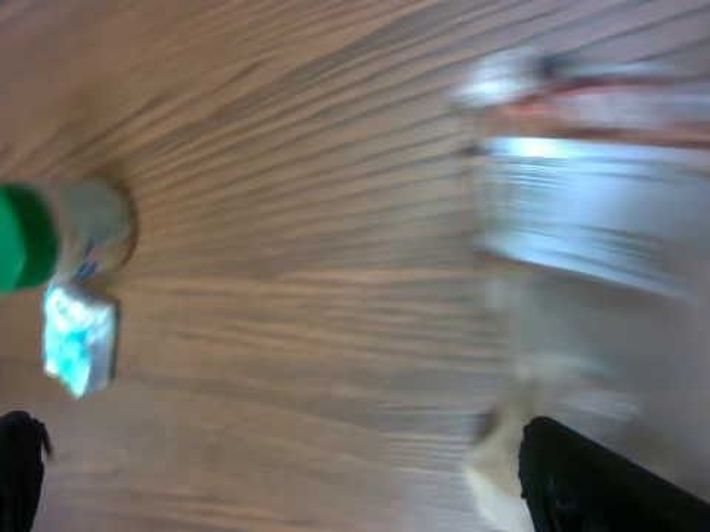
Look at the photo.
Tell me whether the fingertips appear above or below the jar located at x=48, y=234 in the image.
Below
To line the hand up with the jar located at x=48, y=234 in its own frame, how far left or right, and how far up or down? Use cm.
Left 14.4 centimeters / down 3.0 centimeters
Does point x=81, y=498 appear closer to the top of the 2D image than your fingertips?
No
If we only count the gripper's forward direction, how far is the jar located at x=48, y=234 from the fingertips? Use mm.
190 millimeters
